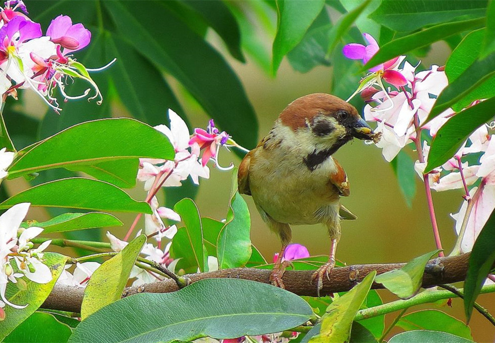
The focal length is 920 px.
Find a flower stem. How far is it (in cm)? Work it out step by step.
Position in the image: (427, 187)
Edges: (414, 114), (440, 257)
Apparent size = sqrt((440 - 414)**2 + (257 - 114)**2) = 145 px
Physical size ~ 7.0 cm
Distance from the camera = focal length * physical size / apparent size = 920 * 7.0 / 145 = 44.4 cm
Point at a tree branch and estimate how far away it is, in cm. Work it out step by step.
Position in the image: (292, 280)
Edges: (47, 298), (467, 268)
Apparent size = sqrt((467 - 47)**2 + (298 - 268)**2) = 421 px
Physical size ~ 19.2 cm
Distance from the camera = focal length * physical size / apparent size = 920 * 19.2 / 421 = 42.0 cm
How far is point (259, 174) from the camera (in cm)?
62.7
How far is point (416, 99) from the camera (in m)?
0.442
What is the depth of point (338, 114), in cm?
59.3
